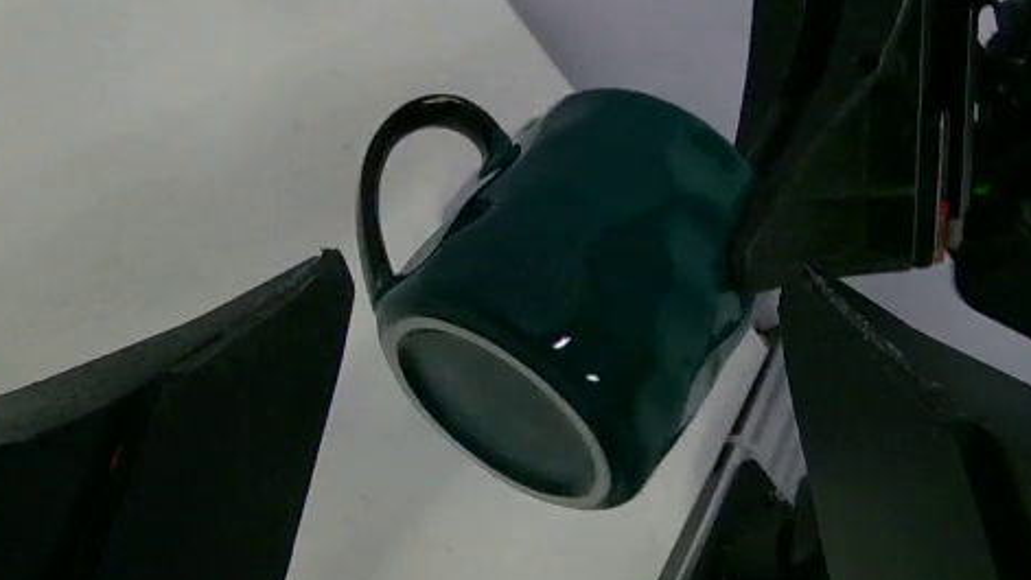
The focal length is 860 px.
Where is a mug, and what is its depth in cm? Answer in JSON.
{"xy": [563, 325], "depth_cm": 18.8}
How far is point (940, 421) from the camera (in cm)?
8.1
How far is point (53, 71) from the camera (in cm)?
46.9
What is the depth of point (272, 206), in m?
0.526
